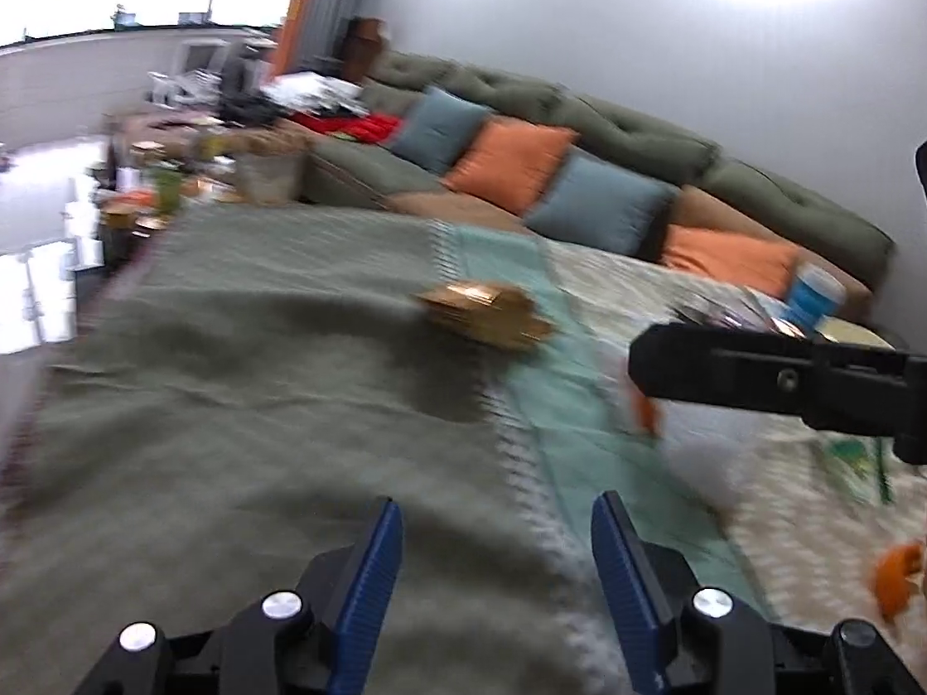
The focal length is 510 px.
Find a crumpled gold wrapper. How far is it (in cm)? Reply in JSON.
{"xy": [483, 316], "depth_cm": 26.7}
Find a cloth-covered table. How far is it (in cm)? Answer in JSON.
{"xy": [234, 407], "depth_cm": 18.8}
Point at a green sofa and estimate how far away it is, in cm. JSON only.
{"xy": [624, 159], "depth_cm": 169.4}
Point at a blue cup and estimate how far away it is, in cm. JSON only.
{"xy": [814, 300], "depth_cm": 51.4}
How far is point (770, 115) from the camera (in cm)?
149.8
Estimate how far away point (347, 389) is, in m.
0.22
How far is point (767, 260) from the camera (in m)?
1.30
